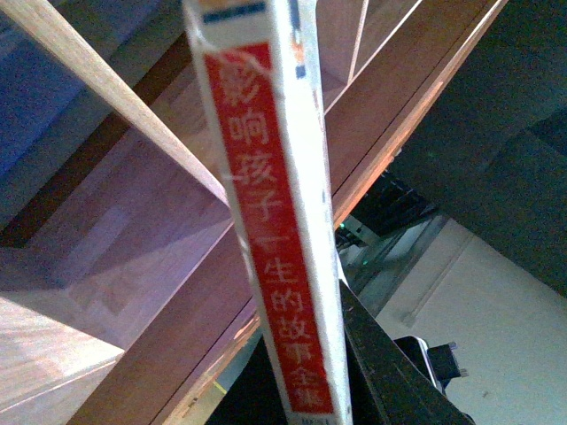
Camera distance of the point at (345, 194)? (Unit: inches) 32.2 in.
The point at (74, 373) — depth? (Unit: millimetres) 501 mm.
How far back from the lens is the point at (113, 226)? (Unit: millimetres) 676 mm.
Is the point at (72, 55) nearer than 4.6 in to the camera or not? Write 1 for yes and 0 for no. 0
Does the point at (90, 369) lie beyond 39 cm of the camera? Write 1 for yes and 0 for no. 1
